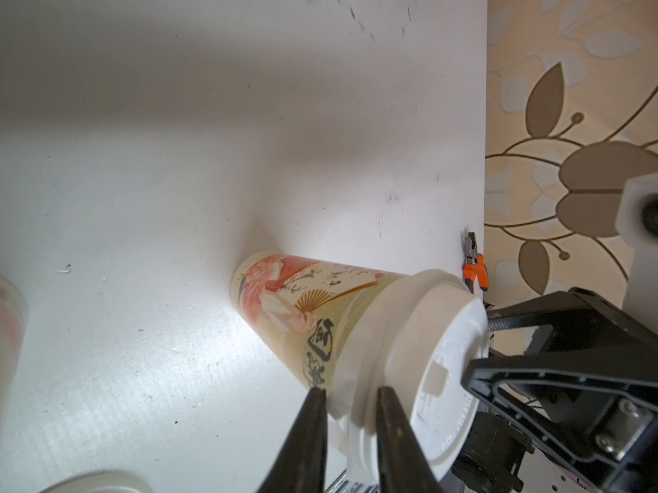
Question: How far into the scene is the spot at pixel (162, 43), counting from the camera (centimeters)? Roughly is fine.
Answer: The estimated depth of the spot at pixel (162, 43) from the camera is 19cm.

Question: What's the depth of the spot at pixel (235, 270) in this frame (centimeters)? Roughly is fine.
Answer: Relative to the camera, the spot at pixel (235, 270) sits at a depth of 23cm.

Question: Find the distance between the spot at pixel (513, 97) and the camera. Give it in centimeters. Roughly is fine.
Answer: From the viewpoint of this photo, the spot at pixel (513, 97) is 50cm away.

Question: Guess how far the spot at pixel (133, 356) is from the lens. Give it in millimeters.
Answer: Along the camera's viewing axis, the spot at pixel (133, 356) is 199mm out.

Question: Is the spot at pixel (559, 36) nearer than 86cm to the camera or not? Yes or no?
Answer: yes

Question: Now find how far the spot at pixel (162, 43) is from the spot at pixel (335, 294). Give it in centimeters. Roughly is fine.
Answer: In the real scene, the spot at pixel (335, 294) and the spot at pixel (162, 43) are separated by 19cm, point to point.

